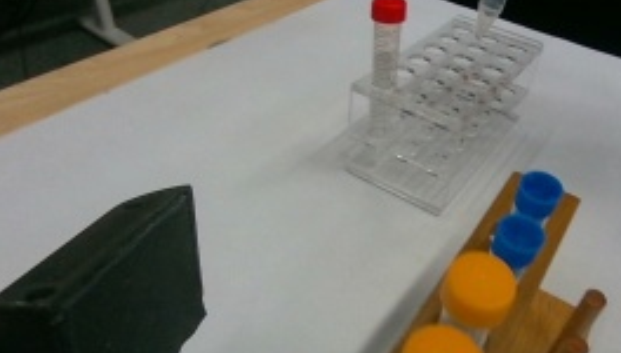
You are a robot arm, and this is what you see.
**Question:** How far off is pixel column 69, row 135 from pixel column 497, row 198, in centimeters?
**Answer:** about 32.2 cm

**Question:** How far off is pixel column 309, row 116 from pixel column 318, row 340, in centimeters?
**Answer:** about 21.2 cm

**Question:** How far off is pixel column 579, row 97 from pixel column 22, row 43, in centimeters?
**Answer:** about 183.2 cm

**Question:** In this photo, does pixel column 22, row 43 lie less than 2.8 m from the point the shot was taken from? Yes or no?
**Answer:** yes

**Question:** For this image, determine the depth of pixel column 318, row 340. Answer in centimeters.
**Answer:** about 27.2 cm

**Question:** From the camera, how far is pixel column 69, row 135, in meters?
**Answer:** about 0.409 m

